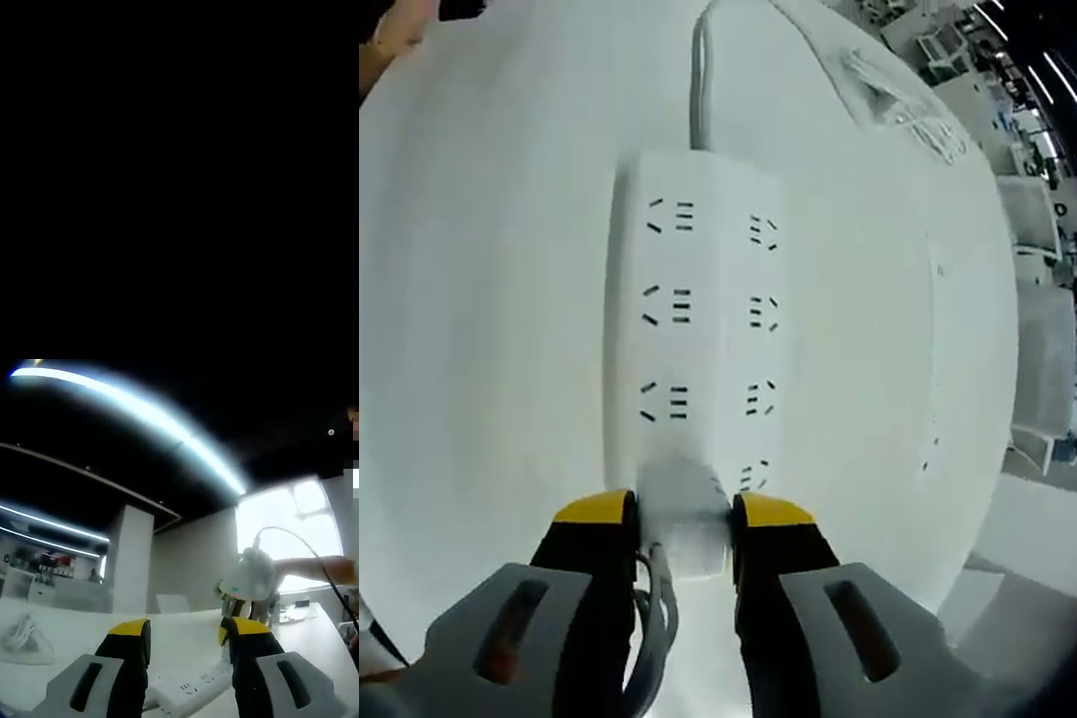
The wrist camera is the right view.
* **the white charger at pixel 684,509 camera depth (inches):** 4.0
* **pixel 895,413 distance to camera (inches):** 10.4
* **depth at the white desk at pixel 447,344 (inches):** 4.8
* **range to pixel 431,255 (inches):** 4.4
* **pixel 685,270 z distance from camera (inches):** 5.8
* **closest to lens, the power strip at pixel 695,322 or pixel 823,340:** power strip at pixel 695,322
* **estimated 3D distance, the white desk at pixel 447,344 to the power strip at pixel 695,322 (inches):** 5.3
